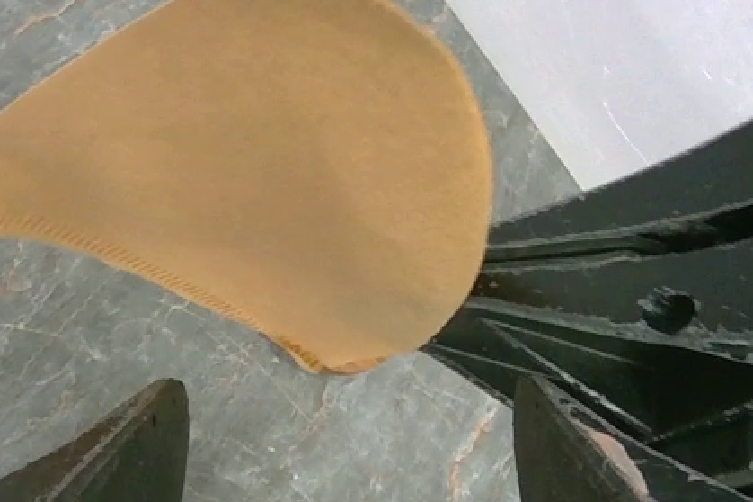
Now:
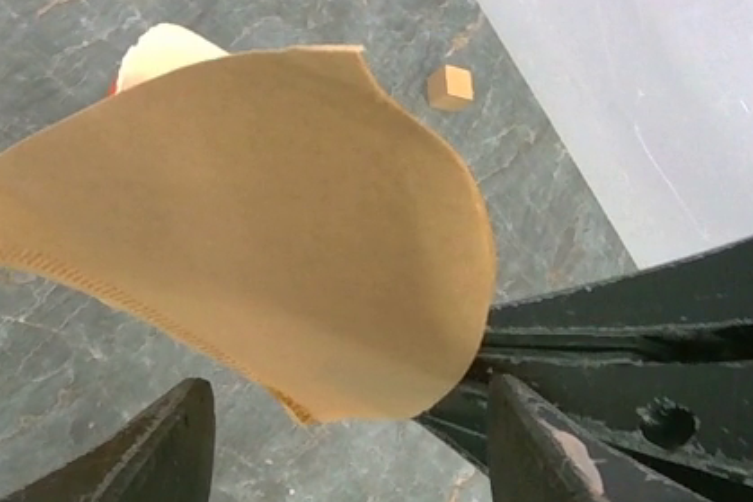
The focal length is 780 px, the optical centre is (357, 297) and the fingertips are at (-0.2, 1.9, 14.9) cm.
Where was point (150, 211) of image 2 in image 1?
[148, 157]
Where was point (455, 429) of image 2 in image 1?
[462, 355]
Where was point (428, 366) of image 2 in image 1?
[432, 288]
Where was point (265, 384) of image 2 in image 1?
[272, 333]
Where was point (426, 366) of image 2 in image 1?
[430, 288]
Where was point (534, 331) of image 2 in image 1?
[533, 243]
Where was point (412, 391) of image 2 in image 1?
[417, 318]
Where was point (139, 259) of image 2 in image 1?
[133, 215]
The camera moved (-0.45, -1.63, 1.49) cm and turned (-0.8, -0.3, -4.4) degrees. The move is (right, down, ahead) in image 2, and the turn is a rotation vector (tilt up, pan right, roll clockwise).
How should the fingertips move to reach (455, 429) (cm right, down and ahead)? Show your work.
Same point in image 1: (462, 355)
Lens distortion: small
Corrected for the turn = (462, 355) rotated by (0.8, 0.3, 4.4) degrees = (462, 352)
Parallax in y = 352 - 429 = -77 px
Pixels from centre = 352 - 297 = 55 px
Depth = (focal length * move down - pixels from centre * move ahead) / parallax = (780 * (-1.63) - 55 * 1.49) / (-77) = (-1271.4 - 81.95) / (-77) = -1353.35 / (-77) = 17.6 cm
Right of the camera = (x - centre x) * depth / focal length = (455 - 357) * 17.6 / 780 = 2.2 cm
Down from the camera = (y - centre y) * depth / focal length = (429 - 297) * 17.6 / 780 = 3.0 cm
Offset = (right, down, depth) - fingertips = (2.2, 3.0, 17.6) - (-0.2, 1.9, 14.9) = (2.4, 1.1, 2.7) cm
Would closing now pinch that exact spot? no
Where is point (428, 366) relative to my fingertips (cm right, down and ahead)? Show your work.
Same point in image 1: (432, 288)
Lens distortion: small
Corrected for the turn = (432, 288) rotated by (0.8, 0.3, 4.4) degrees = (437, 283)
Parallax in y = 283 - 366 = -83 px
Pixels from centre = 283 - 297 = -14 px
Depth = (focal length * move down - pixels from centre * move ahead) / parallax = (780 * (-1.63) - (-14) * 1.49) / (-83) = (-1271.4 - (-20.86)) / (-83) = -1250.54 / (-83) = 15.1 cm
Right of the camera = (x - centre x) * depth / focal length = (428 - 357) * 15.1 / 780 = 1.4 cm
Down from the camera = (y - centre y) * depth / focal length = (366 - 297) * 15.1 / 780 = 1.3 cm
Offset = (right, down, depth) - fingertips = (1.4, 1.3, 15.1) - (-0.2, 1.9, 14.9) = (1.6, -0.6, 0.2) cm
Would closing now pinch that exact spot? maybe
